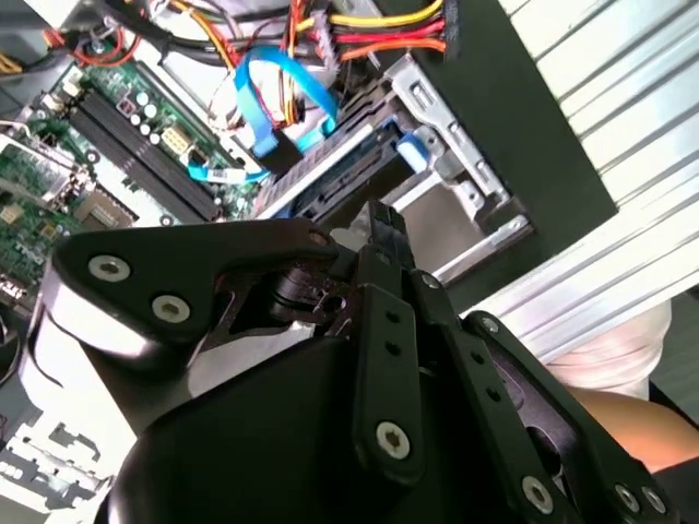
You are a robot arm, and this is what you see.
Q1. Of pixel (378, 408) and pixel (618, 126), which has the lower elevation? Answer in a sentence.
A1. Of pixel (378, 408) and pixel (618, 126), pixel (618, 126) is lower.

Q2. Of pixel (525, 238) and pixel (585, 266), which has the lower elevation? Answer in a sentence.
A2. Of pixel (525, 238) and pixel (585, 266), pixel (585, 266) is lower.

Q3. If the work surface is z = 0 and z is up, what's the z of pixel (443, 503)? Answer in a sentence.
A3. Measured up from the work surface, pixel (443, 503) is at 0.314 m.

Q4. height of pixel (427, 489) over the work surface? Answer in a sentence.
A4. Measured up from the work surface, pixel (427, 489) is at 0.313 m.

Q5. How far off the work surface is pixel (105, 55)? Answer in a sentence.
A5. Measured up from the work surface, pixel (105, 55) is at 0.023 m.

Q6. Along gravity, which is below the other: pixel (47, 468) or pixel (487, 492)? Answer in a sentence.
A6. Of pixel (47, 468) and pixel (487, 492), pixel (47, 468) is lower.

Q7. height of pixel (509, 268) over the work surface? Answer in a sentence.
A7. Relative to the work surface, the height of pixel (509, 268) is 0.170 m.

